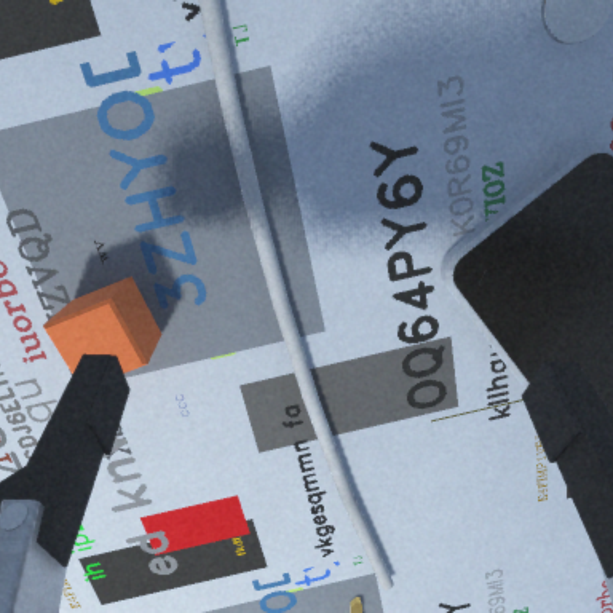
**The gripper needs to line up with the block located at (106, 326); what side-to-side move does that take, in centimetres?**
Left: 6.6 cm

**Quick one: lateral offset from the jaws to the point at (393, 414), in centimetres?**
Right: 3.5 cm

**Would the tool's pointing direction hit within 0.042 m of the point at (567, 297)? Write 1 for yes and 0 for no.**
0

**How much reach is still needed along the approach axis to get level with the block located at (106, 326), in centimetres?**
Approx. 2.7 cm

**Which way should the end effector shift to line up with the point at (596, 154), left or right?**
Right

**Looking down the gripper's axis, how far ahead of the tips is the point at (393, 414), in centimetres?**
Approx. 3.7 cm

